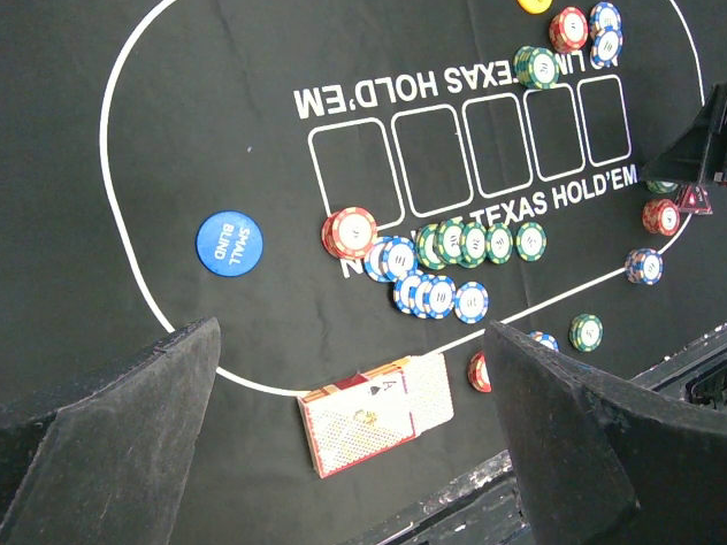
ok so the point at (488, 531) and the point at (337, 467), which one is further away from the camera in this shot
the point at (488, 531)
I need to know: is the point at (442, 474) over 100 centimeters from the camera? (Y/N)
N
depth from camera for the point at (380, 222)
(in cm)
39.4 centimeters
I'd like the distance from the camera to the point at (507, 197). (in cm)
45.3 centimeters
